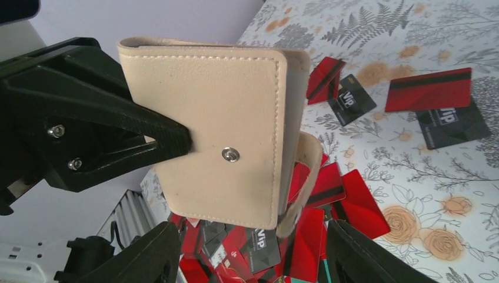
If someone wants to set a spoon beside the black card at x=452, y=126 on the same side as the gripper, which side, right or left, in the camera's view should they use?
Left

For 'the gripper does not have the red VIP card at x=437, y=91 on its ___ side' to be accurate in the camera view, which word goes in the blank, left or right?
Left

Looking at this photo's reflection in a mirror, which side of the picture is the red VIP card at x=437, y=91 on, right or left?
Left

